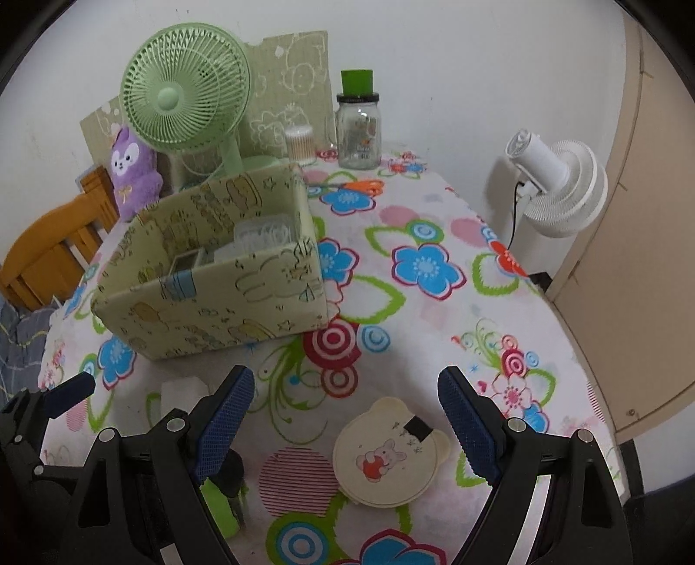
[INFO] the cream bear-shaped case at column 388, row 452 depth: 0.160 m
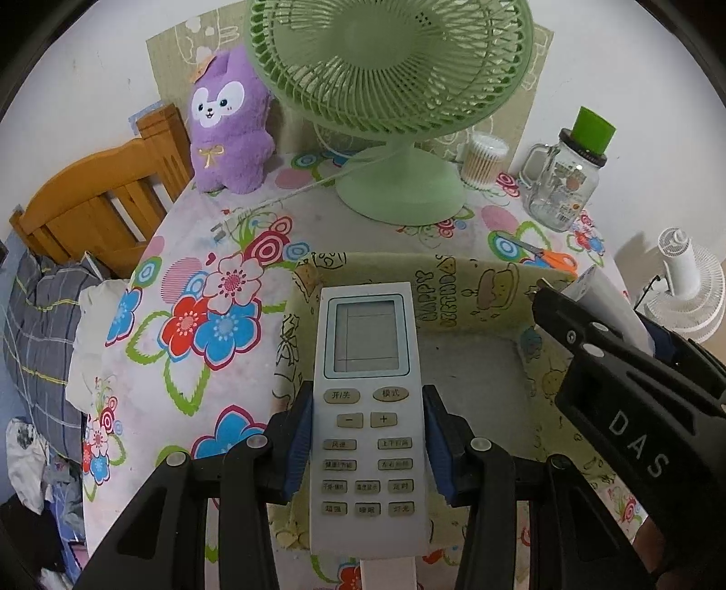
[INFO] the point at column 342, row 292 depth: 0.128 m
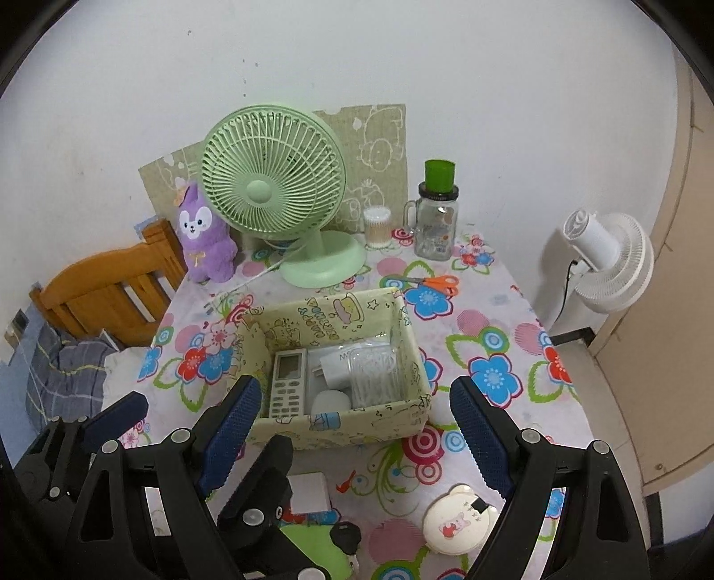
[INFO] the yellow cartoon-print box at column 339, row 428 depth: 0.233 m
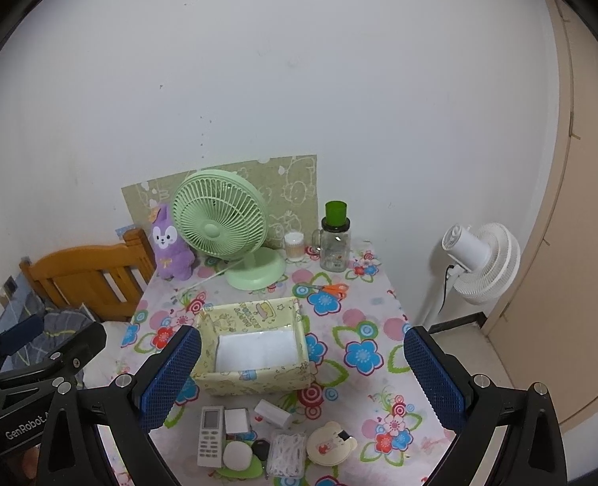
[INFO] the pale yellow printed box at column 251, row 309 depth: 0.463 m
